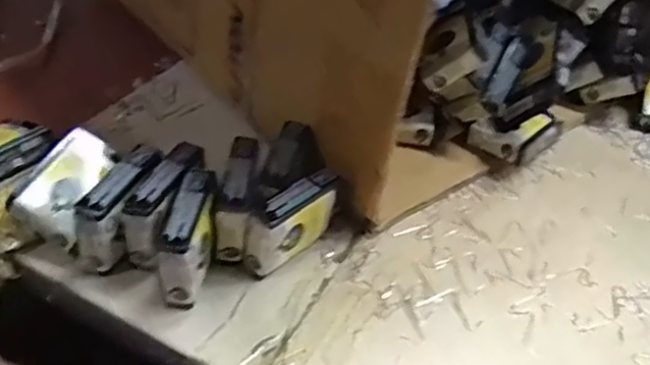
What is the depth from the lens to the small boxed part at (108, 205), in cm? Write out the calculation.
Edges: (140, 145), (90, 272)
True size across the line of sight: about 9.0 cm
Size in pixels = sqrt((140 - 90)^2 + (272 - 145)^2) = 136 px
Focal length: about 660 px
Depth = focal length * true size / size in pixels = 660 * 9.0 / 136 = 43.7 cm
